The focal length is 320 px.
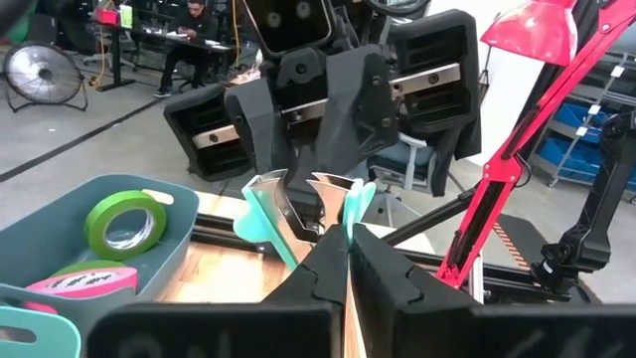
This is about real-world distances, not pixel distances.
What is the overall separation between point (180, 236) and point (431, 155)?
64.85 inches

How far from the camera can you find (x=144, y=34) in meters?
3.402

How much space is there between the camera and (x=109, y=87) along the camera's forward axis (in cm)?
382.4

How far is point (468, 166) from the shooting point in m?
3.874

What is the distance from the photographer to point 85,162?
2326 mm

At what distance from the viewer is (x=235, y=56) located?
3.532 metres

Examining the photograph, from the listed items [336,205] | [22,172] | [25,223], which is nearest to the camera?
[336,205]

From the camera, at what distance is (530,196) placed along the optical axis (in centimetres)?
362.0

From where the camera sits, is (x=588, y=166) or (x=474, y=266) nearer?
(x=474, y=266)

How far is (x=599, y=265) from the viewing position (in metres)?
0.658

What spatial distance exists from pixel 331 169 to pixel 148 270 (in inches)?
20.36

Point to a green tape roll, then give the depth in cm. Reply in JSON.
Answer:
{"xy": [126, 224], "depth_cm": 57.1}

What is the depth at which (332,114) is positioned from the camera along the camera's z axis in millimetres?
152

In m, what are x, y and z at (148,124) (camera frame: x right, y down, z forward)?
(-1.679, -0.561, 3.132)

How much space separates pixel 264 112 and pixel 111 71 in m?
4.534

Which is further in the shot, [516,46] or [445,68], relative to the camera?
[516,46]

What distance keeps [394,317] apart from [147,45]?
4.757 meters

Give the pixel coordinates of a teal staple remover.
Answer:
(297,215)

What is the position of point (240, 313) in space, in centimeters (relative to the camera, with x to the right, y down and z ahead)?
(-0.9, 1.4, 3.5)
